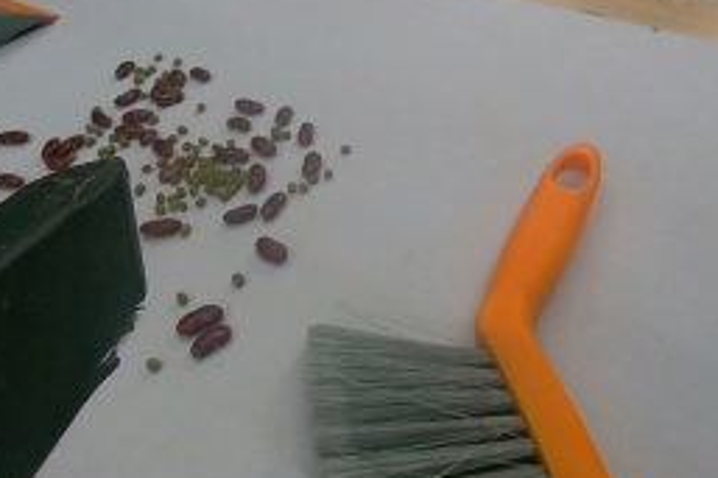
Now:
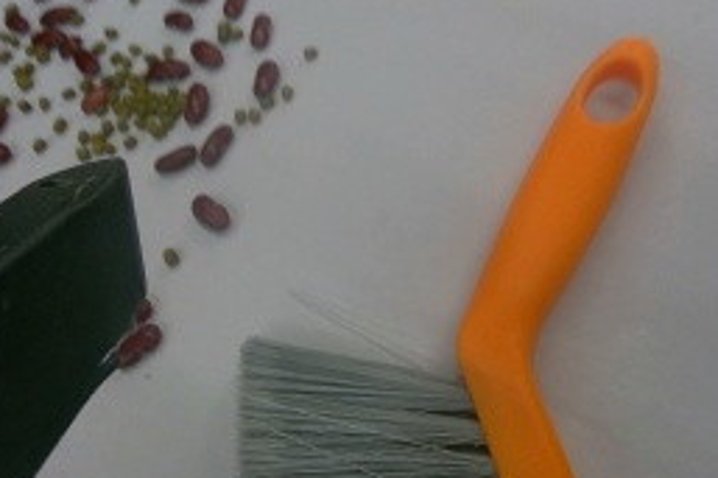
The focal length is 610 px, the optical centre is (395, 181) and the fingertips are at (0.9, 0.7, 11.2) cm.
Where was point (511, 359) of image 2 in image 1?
[520, 327]
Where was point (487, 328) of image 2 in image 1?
[500, 307]
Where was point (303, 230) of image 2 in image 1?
[347, 262]
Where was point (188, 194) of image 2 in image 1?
[252, 237]
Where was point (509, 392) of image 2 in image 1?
[522, 349]
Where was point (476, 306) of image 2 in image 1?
[490, 297]
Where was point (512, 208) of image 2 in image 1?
[508, 241]
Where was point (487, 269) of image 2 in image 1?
[495, 276]
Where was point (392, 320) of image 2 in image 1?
[421, 319]
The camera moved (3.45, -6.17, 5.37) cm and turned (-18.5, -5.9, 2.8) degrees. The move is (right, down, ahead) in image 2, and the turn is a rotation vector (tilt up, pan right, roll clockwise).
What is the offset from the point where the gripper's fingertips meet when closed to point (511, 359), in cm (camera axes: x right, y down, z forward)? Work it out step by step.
Same point in image 1: (520, 327)
Lens distortion: small
With the camera's turn undone = (520, 327) rotated by (18.5, 5.9, -2.8) degrees = (586, 120)
Shift in y = 120 - 359 = -239 px
Pixels from centre = 120 - 181 = -61 px
Depth = (focal length * move down - pixels from centre * move ahead) / shift = (610 * (-6.17) - (-61) * 5.37) / (-239) = (-3763.7 - (-327.57)) / (-239) = -3436.13 / (-239) = 14.4 cm
Right of the camera = (x - centre x) * depth / focal length = (511 - 395) * 14.4 / 610 = 2.7 cm
Down from the camera = (y - centre y) * depth / focal length = (359 - 181) * 14.4 / 610 = 4.2 cm
From the fingertips = (right, down, depth) - fingertips = (2.7, 4.2, 14.4) - (0.9, 0.7, 11.2) = (1.8, 3.5, 3.2) cm
Is that point where the fingertips would close? no
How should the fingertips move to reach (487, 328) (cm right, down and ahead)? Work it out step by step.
Same point in image 1: (500, 307)
Lens distortion: small
With the camera's turn undone = (500, 307) rotated by (18.5, 5.9, -2.8) degrees = (566, 102)
Shift in y = 102 - 328 = -226 px
Pixels from centre = 102 - 181 = -79 px
Depth = (focal length * move down - pixels from centre * move ahead) / shift = (610 * (-6.17) - (-79) * 5.37) / (-226) = (-3763.7 - (-424.23)) / (-226) = -3339.47 / (-226) = 14.8 cm
Right of the camera = (x - centre x) * depth / focal length = (487 - 395) * 14.8 / 610 = 2.2 cm
Down from the camera = (y - centre y) * depth / focal length = (328 - 181) * 14.8 / 610 = 3.6 cm
From the fingertips = (right, down, depth) - fingertips = (2.2, 3.6, 14.8) - (0.9, 0.7, 11.2) = (1.3, 2.9, 3.6) cm
Is that point where the fingertips would close? no
